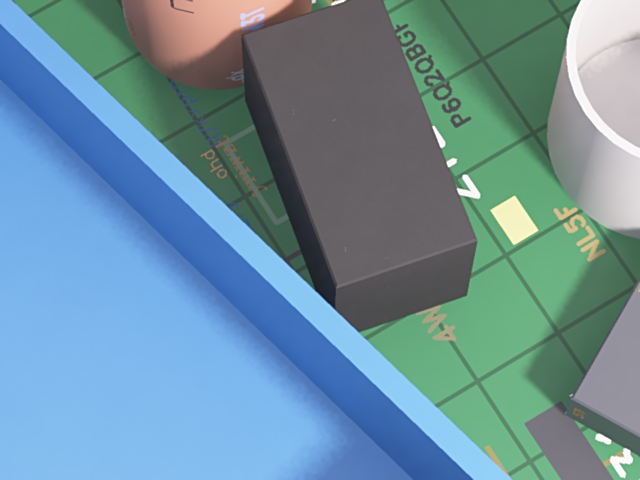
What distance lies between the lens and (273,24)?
3.010 ft

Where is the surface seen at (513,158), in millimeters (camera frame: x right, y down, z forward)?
(72, -30, 971)

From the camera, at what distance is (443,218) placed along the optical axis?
895 millimetres

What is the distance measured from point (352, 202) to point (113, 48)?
138 millimetres

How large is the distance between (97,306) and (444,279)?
0.127 meters

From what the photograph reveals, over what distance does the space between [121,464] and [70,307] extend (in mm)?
61

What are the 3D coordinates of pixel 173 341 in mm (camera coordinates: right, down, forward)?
(-53, 37, 945)

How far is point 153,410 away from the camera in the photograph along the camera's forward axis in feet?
3.073

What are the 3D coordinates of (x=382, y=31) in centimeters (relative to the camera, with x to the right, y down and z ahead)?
(2.2, -7.3, 91.6)

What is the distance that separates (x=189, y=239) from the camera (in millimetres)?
925

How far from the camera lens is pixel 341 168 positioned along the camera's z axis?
0.900 m

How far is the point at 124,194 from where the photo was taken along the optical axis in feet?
3.132

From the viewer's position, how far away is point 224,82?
3.169ft

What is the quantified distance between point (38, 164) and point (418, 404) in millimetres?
189

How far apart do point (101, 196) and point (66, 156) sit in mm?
21

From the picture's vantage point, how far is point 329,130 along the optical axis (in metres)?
0.905

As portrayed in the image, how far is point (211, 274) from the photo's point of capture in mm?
939

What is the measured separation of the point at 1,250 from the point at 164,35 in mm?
100
